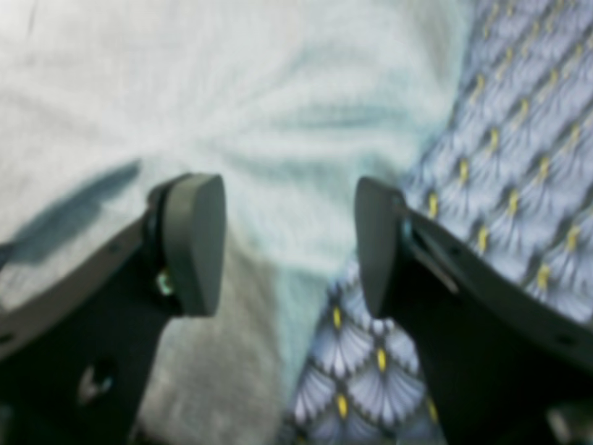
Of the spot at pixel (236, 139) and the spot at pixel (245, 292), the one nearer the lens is the spot at pixel (245, 292).
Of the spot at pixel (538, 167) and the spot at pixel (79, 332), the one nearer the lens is the spot at pixel (79, 332).
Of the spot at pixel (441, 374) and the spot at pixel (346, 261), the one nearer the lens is the spot at pixel (441, 374).
